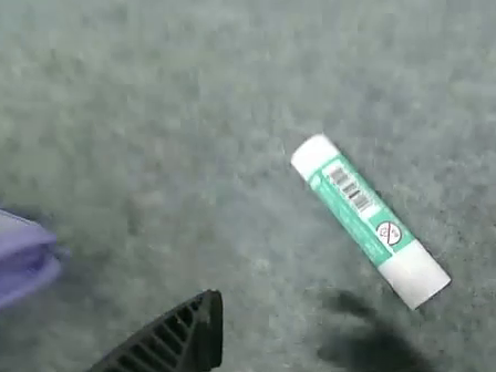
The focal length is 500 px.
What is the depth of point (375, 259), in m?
0.206
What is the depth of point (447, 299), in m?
0.208
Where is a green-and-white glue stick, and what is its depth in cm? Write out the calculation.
Pixel: (370, 221)
Endpoints: (302, 144), (432, 295)
Size in pixels = √((432 - 302)² + (295 - 144)²) = 199 px
Actual size ≈ 8.4 cm
Distance = focal length × actual size / size in pixels = 500 × 8.4 / 199 = 21.1 cm
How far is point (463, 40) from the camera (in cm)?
26.3
